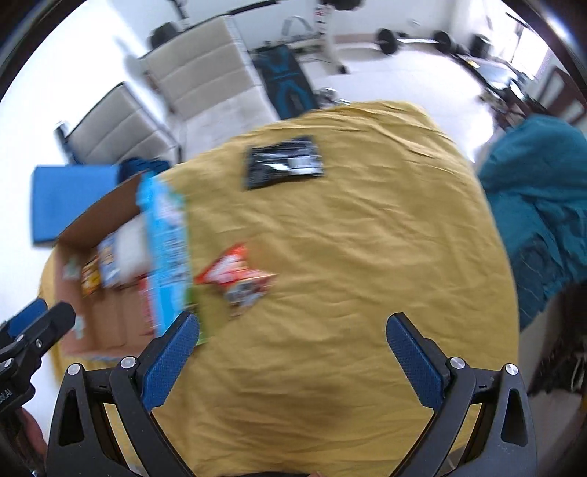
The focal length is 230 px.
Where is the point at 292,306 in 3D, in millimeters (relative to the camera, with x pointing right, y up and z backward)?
(0, -78, -292)

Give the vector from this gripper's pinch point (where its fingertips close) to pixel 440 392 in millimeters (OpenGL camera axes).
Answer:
(50, -13, 76)

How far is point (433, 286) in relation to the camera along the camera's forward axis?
26.0 centimetres

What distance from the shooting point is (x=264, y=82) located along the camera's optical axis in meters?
1.158

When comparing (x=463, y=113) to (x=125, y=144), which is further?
(x=463, y=113)

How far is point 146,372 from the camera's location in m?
0.058

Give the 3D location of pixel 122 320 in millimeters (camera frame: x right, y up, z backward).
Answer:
(-331, -141, -330)

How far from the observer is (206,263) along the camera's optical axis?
32.8cm

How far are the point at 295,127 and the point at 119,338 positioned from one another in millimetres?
531

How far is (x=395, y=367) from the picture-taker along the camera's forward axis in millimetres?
245

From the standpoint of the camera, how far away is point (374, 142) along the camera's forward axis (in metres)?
0.330

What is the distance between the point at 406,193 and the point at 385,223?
6.2 centimetres

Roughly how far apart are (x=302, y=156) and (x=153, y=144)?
0.794 meters

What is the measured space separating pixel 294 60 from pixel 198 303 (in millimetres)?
1567

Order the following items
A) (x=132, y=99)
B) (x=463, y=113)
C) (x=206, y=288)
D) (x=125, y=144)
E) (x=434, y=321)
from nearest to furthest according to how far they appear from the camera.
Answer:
(x=434, y=321)
(x=206, y=288)
(x=132, y=99)
(x=125, y=144)
(x=463, y=113)

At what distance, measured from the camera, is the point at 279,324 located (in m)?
0.288

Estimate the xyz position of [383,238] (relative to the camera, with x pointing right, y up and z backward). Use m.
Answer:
(0.124, 0.013, -0.290)

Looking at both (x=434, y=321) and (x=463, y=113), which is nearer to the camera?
(x=434, y=321)

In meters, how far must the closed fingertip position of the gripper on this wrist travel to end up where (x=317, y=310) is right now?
0.165

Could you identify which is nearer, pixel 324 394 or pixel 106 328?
pixel 324 394

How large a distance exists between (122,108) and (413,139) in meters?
0.951

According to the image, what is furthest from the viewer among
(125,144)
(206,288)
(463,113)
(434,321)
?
(463,113)

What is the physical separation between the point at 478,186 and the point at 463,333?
24.9 centimetres

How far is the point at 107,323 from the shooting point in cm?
33.4

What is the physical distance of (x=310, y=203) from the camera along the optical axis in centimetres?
32.3

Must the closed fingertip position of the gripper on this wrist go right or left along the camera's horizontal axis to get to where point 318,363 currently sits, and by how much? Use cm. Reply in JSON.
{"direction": "right", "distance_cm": 3.3}

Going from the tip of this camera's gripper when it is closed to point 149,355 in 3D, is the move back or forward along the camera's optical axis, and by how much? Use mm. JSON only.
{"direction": "back", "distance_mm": 62}
